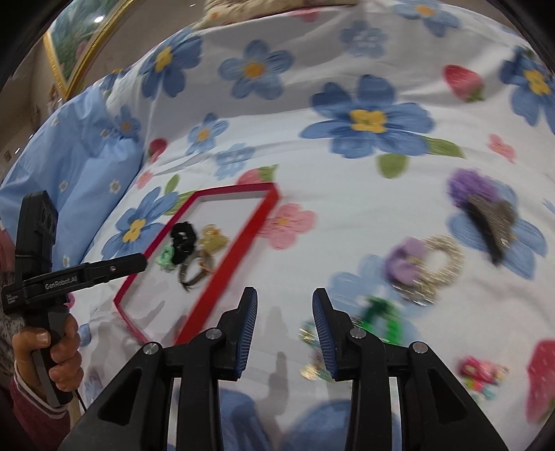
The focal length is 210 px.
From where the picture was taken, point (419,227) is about 8.5 in away.
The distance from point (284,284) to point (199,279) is 4.6 in.
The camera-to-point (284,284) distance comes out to 9.2 in.
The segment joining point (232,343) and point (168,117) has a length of 28.1 in.
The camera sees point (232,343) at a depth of 2.9 in.
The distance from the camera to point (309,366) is 6.5 in.
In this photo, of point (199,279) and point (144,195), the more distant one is point (144,195).
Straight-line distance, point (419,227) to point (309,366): 7.7 in.
